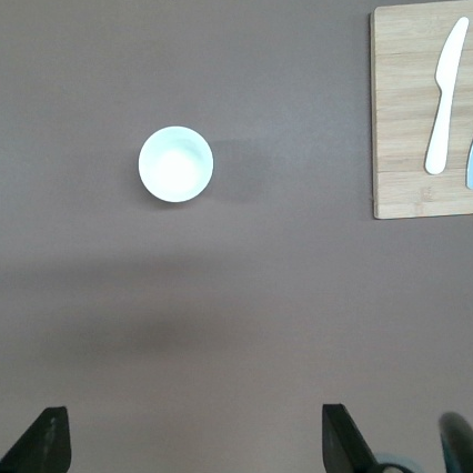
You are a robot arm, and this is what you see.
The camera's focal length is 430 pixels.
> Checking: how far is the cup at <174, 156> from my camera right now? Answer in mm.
479 millimeters.
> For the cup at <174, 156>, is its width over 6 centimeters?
Yes.
